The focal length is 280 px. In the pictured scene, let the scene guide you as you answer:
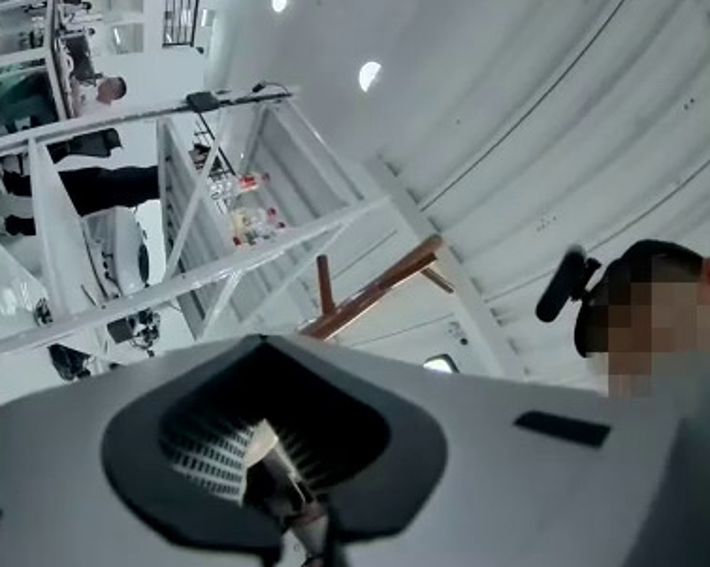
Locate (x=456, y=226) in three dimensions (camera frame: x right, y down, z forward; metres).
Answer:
(0.660, -0.337, 1.856)

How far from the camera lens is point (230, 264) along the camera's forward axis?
1.993ft

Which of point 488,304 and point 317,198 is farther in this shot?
point 488,304

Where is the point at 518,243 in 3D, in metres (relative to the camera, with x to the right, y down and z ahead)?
(0.947, -0.184, 1.638)

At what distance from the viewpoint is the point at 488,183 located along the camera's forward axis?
1.579 meters

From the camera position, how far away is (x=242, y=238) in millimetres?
747

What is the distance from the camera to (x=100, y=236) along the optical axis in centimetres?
83.6

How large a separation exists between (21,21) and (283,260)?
459.7 cm

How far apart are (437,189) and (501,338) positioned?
3.408ft

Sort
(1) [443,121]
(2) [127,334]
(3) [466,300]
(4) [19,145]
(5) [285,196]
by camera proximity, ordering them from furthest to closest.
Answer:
(3) [466,300], (1) [443,121], (5) [285,196], (2) [127,334], (4) [19,145]

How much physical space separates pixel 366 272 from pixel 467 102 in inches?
64.19

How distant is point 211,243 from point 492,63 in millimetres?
1596

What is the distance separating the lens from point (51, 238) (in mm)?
410

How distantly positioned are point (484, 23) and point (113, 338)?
2158mm

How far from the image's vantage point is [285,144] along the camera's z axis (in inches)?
38.98

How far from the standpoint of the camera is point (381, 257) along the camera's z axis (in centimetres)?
244.5

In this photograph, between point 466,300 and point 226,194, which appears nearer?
point 226,194

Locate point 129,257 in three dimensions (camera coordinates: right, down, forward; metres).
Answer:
(-0.907, -0.062, 0.924)

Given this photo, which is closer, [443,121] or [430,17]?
[430,17]

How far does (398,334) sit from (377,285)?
2.323 metres

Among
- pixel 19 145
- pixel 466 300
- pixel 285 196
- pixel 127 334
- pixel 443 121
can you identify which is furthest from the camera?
pixel 466 300

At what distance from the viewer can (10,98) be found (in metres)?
0.757

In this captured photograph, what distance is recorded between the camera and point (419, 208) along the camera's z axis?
1.948 meters
